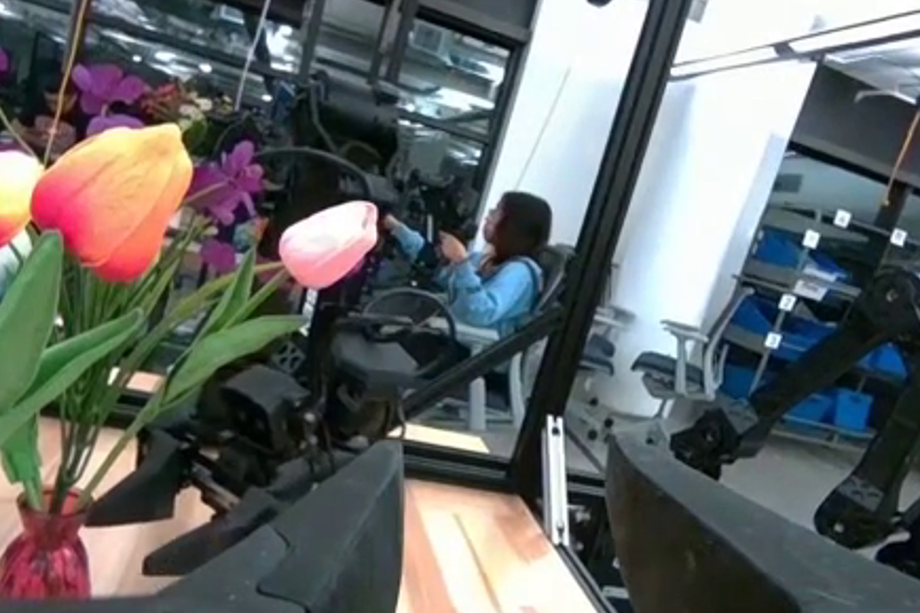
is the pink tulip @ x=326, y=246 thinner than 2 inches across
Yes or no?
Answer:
Yes.
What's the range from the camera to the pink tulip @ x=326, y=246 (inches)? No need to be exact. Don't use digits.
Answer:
Twelve inches.
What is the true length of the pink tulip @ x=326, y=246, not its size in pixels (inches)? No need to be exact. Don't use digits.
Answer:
Two inches.
